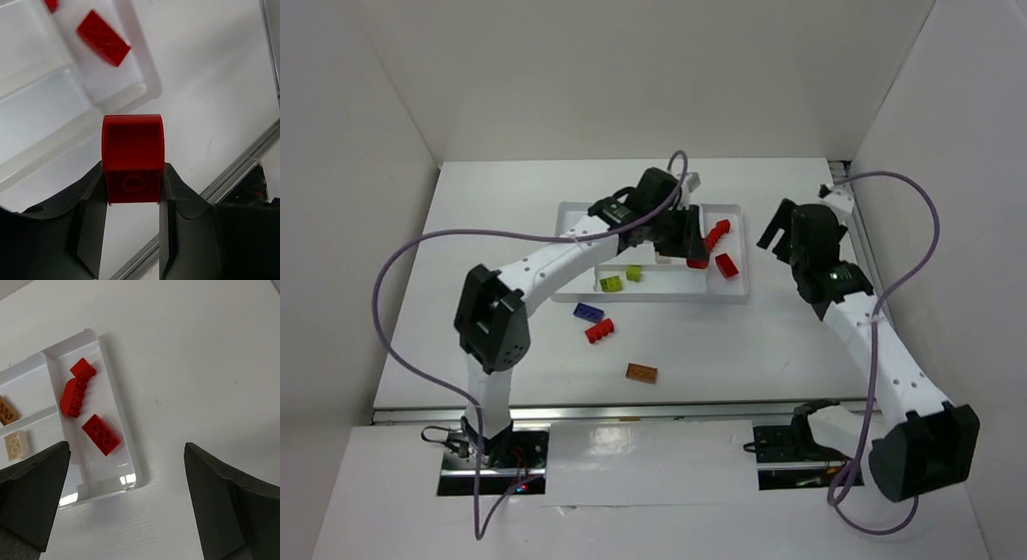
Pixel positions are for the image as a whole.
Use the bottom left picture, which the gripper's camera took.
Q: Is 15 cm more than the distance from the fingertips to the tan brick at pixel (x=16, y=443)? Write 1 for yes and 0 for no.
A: 0
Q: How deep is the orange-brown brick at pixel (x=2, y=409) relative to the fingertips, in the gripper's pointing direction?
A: 0.206 m.
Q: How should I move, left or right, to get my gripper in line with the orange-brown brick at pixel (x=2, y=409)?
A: Left.
